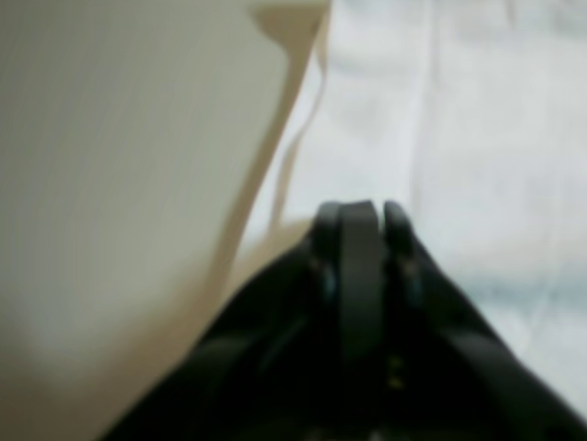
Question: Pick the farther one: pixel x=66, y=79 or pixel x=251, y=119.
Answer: Comparing pixel x=66, y=79 with pixel x=251, y=119, the object at greater depth is pixel x=66, y=79.

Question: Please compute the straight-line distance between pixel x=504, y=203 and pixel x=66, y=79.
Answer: Pixel x=504, y=203 and pixel x=66, y=79 are 18.5 centimetres apart.

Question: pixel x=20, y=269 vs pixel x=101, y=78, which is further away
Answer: In terms of distance to the camera, between pixel x=20, y=269 and pixel x=101, y=78 the larger belongs to pixel x=101, y=78.

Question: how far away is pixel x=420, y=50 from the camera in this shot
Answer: The distance between the camera and pixel x=420, y=50 comes out to 15.6 centimetres.

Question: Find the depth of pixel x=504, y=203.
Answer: Pixel x=504, y=203 appears at a camera distance of 12.8 centimetres.

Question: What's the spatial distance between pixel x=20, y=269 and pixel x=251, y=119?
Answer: Pixel x=20, y=269 and pixel x=251, y=119 sit about 9.4 centimetres from each other.

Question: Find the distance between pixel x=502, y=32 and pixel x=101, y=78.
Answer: Pixel x=502, y=32 and pixel x=101, y=78 sit about 15.1 centimetres from each other.

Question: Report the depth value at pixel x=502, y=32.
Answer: The camera is separated from pixel x=502, y=32 by 15.0 centimetres.

